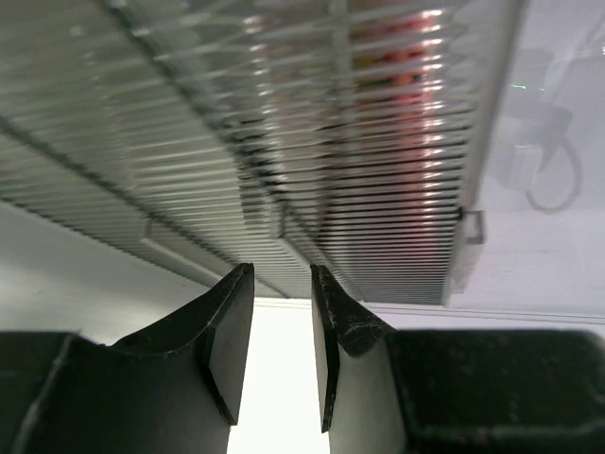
The picture puts the spot at (413, 429) at a depth of 2.7 centimeters.
Looking through the camera, the spot at (159, 315) is about 21.6 centimeters away.
A straight line from the spot at (97, 156) to the spot at (216, 366) would be 6.3 centimeters long.
